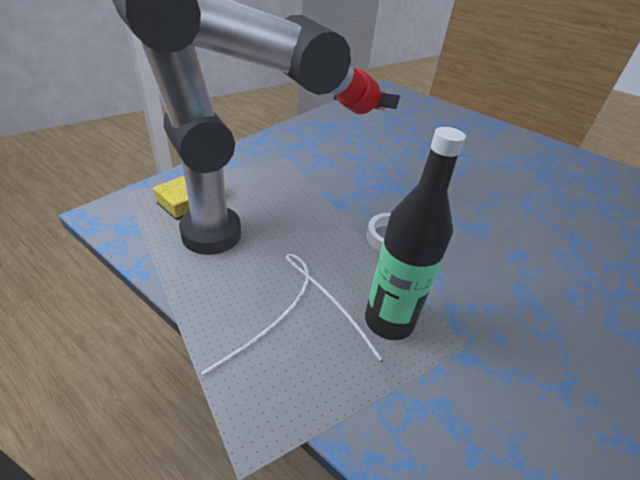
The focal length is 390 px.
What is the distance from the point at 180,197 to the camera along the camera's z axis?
2.333 ft

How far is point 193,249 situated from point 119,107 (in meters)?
2.36

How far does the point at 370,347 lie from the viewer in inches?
21.47

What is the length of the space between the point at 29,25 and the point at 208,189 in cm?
224.3

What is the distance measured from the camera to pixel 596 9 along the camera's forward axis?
1679 millimetres

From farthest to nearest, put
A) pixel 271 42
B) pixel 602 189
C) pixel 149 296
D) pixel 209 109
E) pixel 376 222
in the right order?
pixel 602 189 > pixel 376 222 > pixel 149 296 > pixel 209 109 > pixel 271 42

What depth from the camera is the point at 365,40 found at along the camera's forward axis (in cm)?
235.7

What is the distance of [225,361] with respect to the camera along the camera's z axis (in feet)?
1.68

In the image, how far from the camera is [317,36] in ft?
1.55

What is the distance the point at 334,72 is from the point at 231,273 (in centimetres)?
33.9

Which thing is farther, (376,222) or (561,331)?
(376,222)

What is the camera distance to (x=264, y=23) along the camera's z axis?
0.47 meters

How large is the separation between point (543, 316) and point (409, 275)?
0.971ft

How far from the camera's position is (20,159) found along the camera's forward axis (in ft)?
6.87

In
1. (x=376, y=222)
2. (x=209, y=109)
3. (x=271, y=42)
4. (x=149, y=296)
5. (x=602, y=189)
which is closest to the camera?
(x=271, y=42)

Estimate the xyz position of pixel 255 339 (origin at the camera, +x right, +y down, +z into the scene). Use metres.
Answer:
(-0.088, 0.136, 0.538)

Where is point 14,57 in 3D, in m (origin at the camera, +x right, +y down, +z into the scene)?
(-1.624, -0.970, 2.087)

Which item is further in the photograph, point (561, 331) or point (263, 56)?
point (561, 331)

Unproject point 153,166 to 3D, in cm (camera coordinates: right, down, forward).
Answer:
(-91.2, -40.3, 215.0)

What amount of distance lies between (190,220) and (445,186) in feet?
1.43

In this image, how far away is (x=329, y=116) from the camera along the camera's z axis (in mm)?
1113

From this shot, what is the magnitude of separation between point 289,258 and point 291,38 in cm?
33.1

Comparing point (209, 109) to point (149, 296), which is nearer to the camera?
point (209, 109)
